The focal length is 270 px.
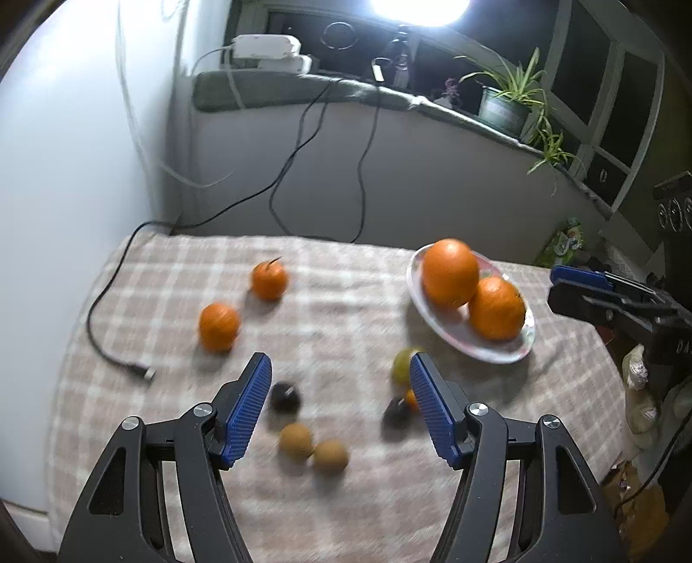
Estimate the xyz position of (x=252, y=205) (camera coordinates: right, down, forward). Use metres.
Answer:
(-0.198, -0.183, 0.553)

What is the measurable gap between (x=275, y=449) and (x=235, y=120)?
20.48 inches

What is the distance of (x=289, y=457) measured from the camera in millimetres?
160

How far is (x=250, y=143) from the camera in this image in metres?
0.448

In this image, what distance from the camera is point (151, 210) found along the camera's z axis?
37.4 centimetres

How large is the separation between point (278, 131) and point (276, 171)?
0.289 ft

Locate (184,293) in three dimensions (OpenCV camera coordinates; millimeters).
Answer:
(-160, 6, 238)

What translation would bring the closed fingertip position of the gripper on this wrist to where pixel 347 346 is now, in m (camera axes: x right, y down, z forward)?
(0.006, 0.019, 0.110)

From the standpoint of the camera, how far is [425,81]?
93.6 centimetres

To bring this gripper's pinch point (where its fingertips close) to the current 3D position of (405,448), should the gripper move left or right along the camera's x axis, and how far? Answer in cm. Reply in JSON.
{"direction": "right", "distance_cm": 5.1}

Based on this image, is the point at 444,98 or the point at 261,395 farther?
the point at 444,98

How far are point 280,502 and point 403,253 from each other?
0.325 meters

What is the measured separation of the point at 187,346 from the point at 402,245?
0.609 meters

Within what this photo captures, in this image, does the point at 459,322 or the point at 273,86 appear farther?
the point at 273,86

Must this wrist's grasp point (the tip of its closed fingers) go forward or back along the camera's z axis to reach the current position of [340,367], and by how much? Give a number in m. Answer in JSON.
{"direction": "forward", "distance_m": 0.094}

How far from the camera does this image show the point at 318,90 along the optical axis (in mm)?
390

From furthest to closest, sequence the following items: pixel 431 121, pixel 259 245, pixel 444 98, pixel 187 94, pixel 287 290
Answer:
pixel 444 98 > pixel 431 121 > pixel 187 94 > pixel 259 245 > pixel 287 290

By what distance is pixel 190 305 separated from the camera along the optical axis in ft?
0.757

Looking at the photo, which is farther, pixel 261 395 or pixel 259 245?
pixel 259 245

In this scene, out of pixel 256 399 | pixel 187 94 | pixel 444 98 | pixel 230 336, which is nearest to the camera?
pixel 256 399

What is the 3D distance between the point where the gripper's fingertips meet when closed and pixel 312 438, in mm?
93

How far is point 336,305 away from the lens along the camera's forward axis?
271 millimetres

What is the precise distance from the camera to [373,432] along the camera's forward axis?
0.188 metres

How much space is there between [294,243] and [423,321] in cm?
17.9

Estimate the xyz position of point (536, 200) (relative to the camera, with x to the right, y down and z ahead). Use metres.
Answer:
(0.607, -0.272, 0.636)

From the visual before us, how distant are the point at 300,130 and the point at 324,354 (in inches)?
16.85

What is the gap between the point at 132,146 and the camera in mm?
263
